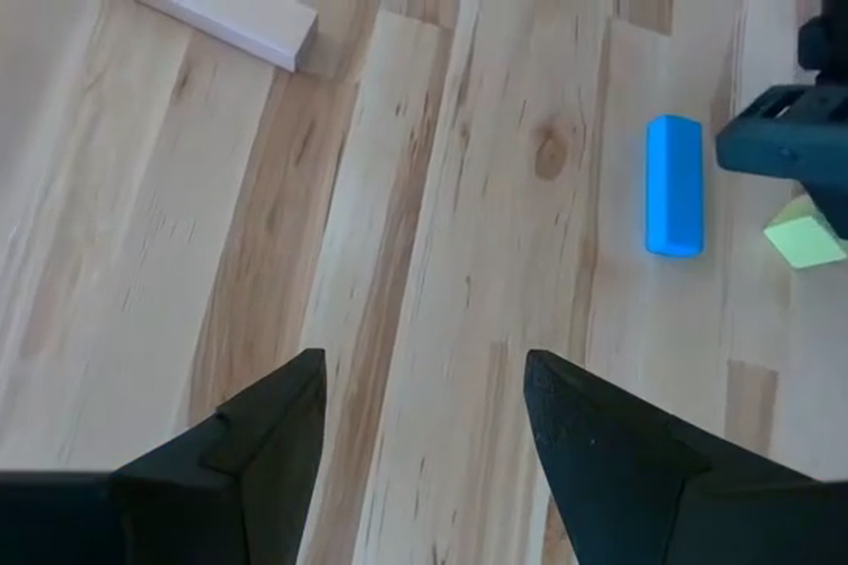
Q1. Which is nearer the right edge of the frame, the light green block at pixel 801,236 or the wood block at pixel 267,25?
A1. the light green block

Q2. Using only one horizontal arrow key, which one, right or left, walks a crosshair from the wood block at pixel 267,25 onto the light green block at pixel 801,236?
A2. right

